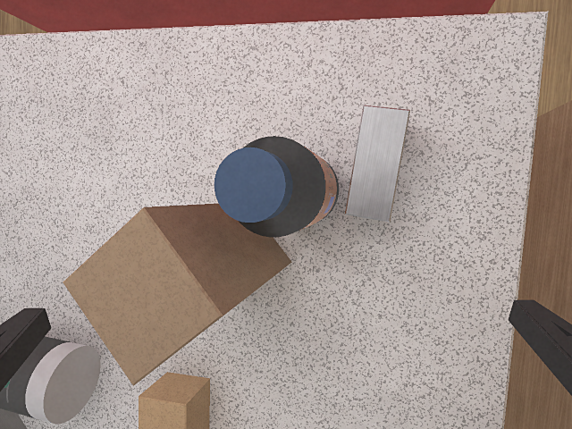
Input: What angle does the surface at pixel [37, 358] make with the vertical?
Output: 35°.
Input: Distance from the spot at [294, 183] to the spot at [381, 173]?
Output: 6.7cm.
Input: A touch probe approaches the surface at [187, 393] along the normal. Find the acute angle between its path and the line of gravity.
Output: 90°.
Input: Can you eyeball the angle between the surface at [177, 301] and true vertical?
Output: 90°.
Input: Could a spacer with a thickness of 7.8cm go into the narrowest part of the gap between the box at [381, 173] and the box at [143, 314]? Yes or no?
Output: No.
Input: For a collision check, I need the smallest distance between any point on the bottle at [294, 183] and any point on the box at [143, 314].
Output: 1.3cm.
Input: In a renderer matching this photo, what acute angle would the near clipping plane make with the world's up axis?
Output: 76°.
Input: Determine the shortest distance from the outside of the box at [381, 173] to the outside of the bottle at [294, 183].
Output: 0.9cm.
